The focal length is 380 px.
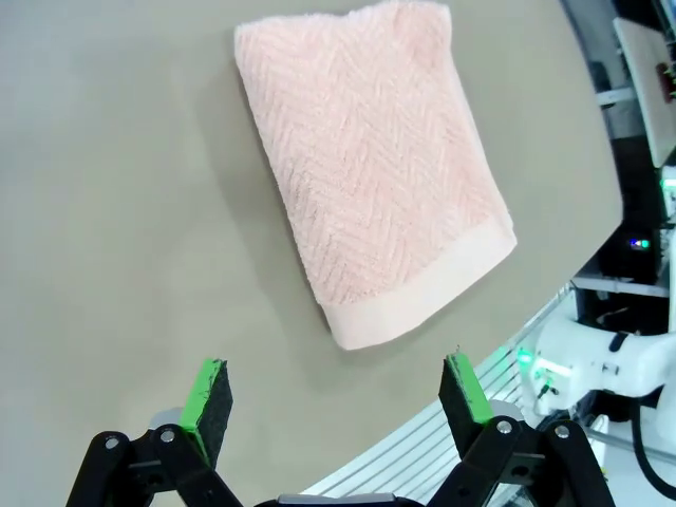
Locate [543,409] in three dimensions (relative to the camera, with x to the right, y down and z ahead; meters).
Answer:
(0.440, 0.319, 0.695)

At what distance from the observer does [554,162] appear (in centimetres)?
48.4

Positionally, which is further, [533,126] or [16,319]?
[533,126]

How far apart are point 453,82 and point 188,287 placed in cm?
29.0

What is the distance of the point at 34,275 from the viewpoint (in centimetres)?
21.5

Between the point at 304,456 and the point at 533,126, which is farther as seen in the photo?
the point at 533,126

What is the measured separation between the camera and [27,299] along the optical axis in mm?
212

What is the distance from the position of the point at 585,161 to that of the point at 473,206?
38.1 cm

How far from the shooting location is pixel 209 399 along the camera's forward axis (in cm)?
11.4

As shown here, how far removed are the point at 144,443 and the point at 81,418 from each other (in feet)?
0.680

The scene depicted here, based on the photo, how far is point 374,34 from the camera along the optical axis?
0.860 feet

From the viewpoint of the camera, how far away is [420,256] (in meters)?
0.287

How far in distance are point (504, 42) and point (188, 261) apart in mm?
483

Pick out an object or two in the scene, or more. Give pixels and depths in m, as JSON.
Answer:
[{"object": "towel", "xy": [371, 158], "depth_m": 0.264}]

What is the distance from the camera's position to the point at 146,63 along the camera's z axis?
0.807 ft

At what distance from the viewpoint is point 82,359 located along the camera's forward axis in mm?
232

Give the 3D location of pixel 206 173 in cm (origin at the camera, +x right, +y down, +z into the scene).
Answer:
(-9.9, -6.5, 27.4)

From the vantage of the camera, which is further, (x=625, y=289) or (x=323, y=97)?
(x=625, y=289)
